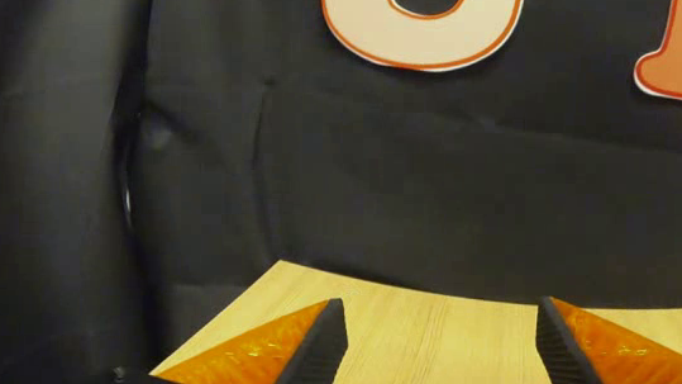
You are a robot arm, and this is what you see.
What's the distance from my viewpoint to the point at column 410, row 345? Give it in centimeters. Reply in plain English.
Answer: The point at column 410, row 345 is at a depth of 50.1 centimeters.
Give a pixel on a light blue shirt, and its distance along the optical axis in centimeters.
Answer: I can't find the light blue shirt in this picture.
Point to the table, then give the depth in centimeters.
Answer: column 419, row 339, 51.2 centimeters
